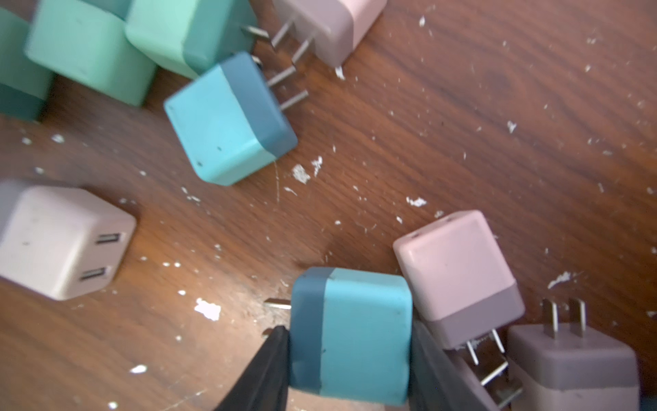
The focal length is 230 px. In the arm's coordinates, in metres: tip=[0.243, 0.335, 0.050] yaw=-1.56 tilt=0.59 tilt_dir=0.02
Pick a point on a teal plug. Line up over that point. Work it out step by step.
Teal plug: pixel (365, 320)
Where the gripper would land: (340, 338)
Error right in the picture ≈ 0.011 m
Error up in the picture ≈ 0.008 m
Picture right, in the arm's axes = (cos(yaw), sin(yaw)) = (cos(-1.56), sin(-1.56)) = (0.011, -1.000)
Picture up, in the arm's axes = (-sin(yaw), cos(yaw)) = (1.000, 0.011)
Move = error right × picture right + error up × picture up = 0.011 × (0.011, -1.000) + 0.008 × (1.000, 0.011) = (0.008, -0.011) m
Goal = tip + move = (0.243, 0.335) + (0.008, -0.011) = (0.251, 0.324) m
Length of the move = √(0.008² + (-0.011)²) = 0.014 m
Lined up to begin with (within 0.02 m)? 0.014 < 0.02, so yes
